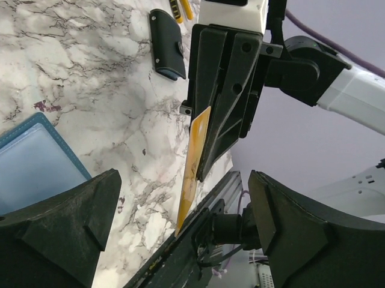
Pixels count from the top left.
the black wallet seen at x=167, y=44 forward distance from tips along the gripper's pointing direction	31 cm.
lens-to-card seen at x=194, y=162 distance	18 cm.
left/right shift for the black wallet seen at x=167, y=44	4 cm left.
